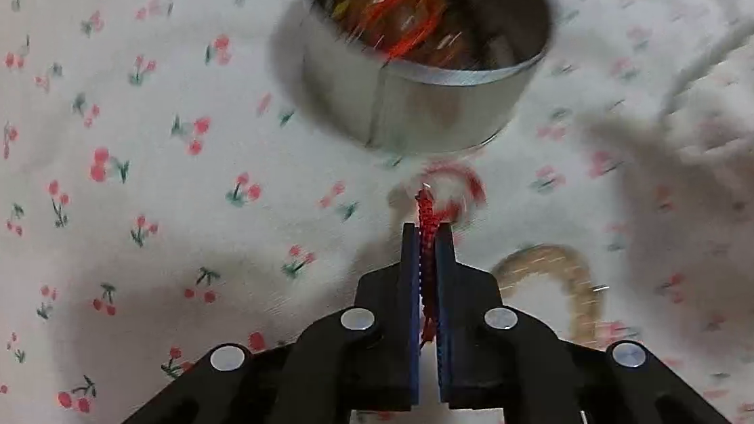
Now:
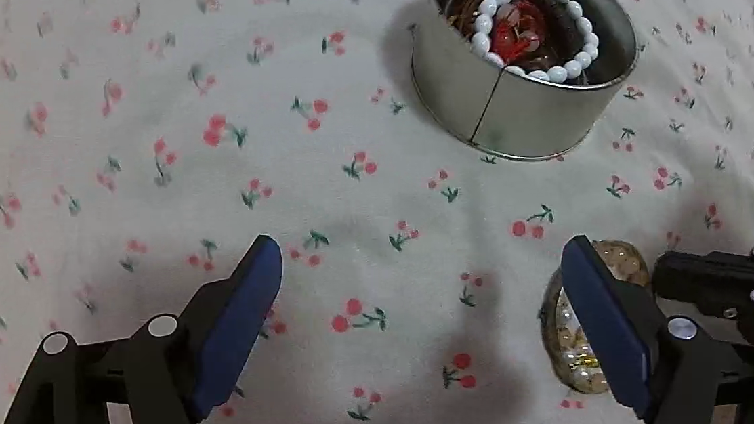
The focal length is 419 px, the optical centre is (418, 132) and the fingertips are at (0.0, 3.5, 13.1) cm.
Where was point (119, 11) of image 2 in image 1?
[12, 46]
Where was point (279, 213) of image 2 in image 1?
[167, 250]
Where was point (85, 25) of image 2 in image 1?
out of view
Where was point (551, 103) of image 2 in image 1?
[453, 95]
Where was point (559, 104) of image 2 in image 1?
[464, 95]
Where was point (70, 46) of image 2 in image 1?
out of view
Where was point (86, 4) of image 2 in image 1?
out of view
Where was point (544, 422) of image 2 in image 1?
out of view
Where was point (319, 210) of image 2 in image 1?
[206, 244]
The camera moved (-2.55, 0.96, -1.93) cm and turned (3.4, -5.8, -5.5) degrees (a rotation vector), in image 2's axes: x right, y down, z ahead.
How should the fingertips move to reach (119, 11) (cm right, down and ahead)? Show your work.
Same point in image 1: (12, 46)
Lens distortion: too large to triangulate
Depth ≈ 16.6 cm
Right of the camera ≈ -15.1 cm
Down from the camera ≈ -6.1 cm
Offset = (right, down, depth) - fingertips = (-15.1, -6.1, 16.6) - (0.0, 3.5, 13.1) = (-15.1, -9.6, 3.5) cm
Would the fingertips close on that exact spot? no
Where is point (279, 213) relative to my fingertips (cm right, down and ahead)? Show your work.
Same point in image 1: (167, 250)
Lens distortion: too large to triangulate
Depth ≈ 14.4 cm
Right of the camera ≈ -5.0 cm
Down from the camera ≈ 3.0 cm
Offset = (right, down, depth) - fingertips = (-5.0, 3.0, 14.4) - (0.0, 3.5, 13.1) = (-5.0, -0.5, 1.3) cm
Would the fingertips close on that exact spot? maybe
